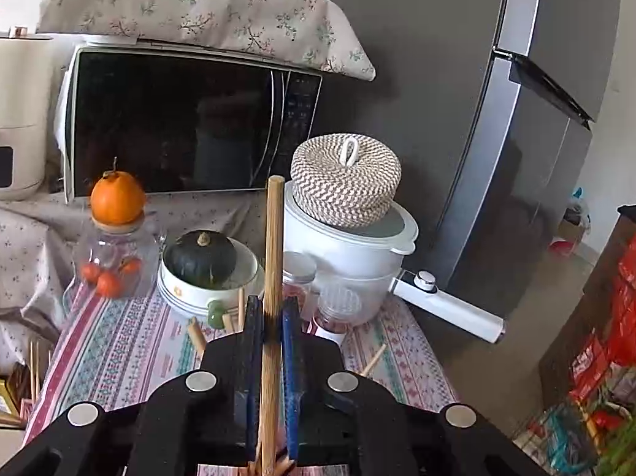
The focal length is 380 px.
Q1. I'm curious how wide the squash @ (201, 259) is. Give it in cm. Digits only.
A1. 10.3

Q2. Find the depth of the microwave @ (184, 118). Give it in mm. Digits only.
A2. 608

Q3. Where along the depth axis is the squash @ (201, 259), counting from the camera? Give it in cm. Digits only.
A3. 54.8

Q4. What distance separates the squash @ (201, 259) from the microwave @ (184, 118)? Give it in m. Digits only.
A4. 0.239

